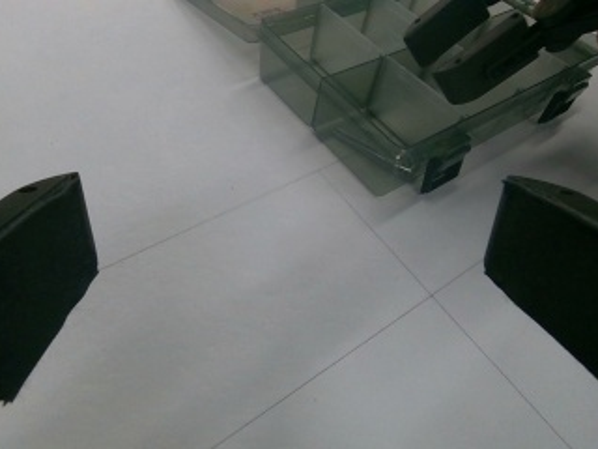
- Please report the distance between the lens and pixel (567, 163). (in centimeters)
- 27.7 cm
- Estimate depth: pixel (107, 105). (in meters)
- 0.247 m
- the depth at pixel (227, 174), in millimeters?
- 230 mm
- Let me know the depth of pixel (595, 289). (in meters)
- 0.073 m
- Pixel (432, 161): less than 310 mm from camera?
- yes
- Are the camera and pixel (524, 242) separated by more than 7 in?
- no
